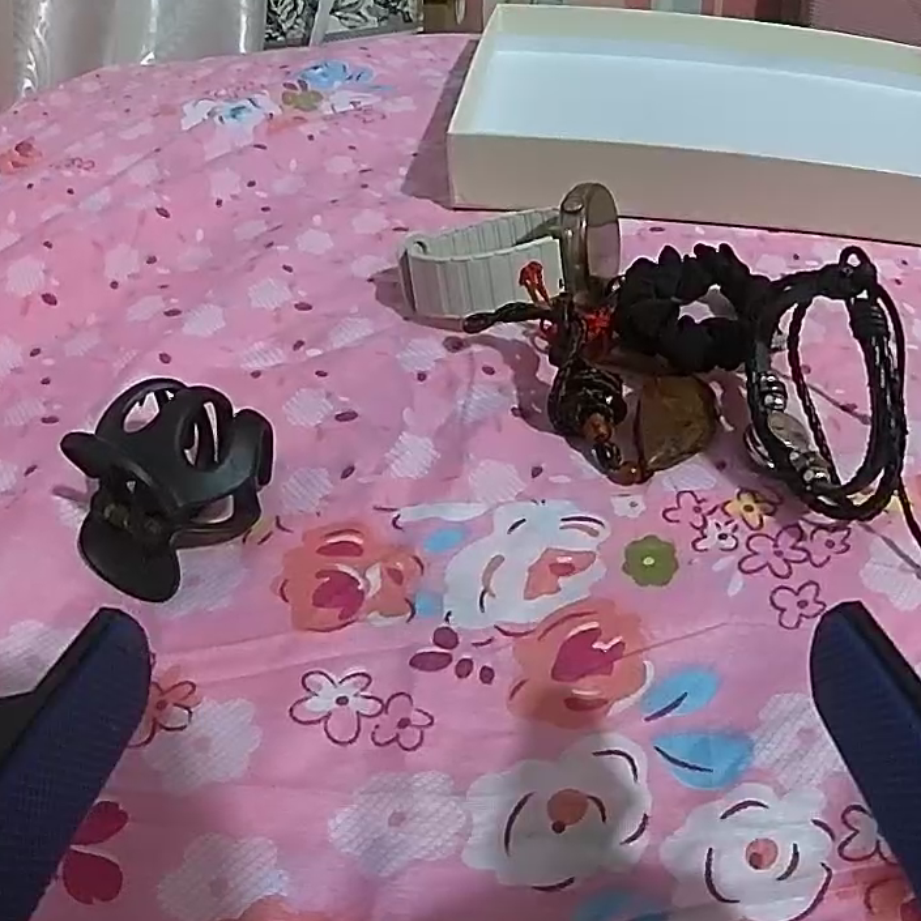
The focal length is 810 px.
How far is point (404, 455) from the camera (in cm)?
22.3
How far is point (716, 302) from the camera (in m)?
0.280
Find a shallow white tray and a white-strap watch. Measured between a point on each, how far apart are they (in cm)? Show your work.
Shallow white tray: at (704, 120), depth ≈ 41.2 cm
White-strap watch: at (457, 273), depth ≈ 25.5 cm
Difference in the image plane ≈ 17.2 cm
Depth difference = 41.2 - 25.5 = 15.7 cm
Total distance = √(difference in the image plane² + depth difference²) = √(17.2² + 15.7²) = 23.3 cm
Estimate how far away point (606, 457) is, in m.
0.218
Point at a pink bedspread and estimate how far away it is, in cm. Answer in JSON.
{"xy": [478, 892], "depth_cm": 13.1}
